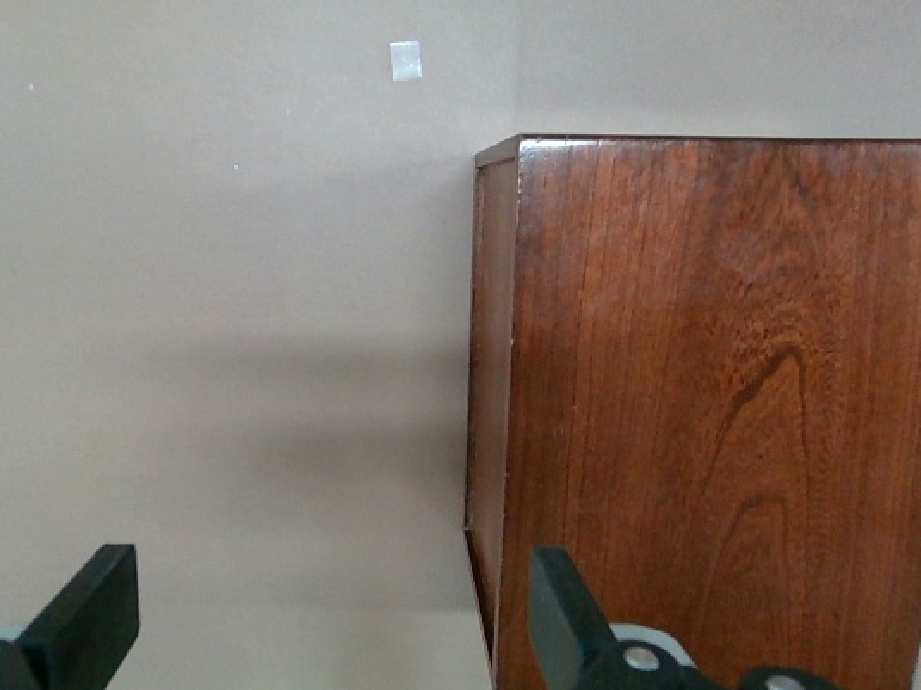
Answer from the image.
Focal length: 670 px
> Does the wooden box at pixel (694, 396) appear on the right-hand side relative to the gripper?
Yes
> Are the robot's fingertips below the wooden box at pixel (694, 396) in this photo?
Yes
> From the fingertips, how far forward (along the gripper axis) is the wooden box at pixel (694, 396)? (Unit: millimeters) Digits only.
213
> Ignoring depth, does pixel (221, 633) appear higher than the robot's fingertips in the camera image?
No
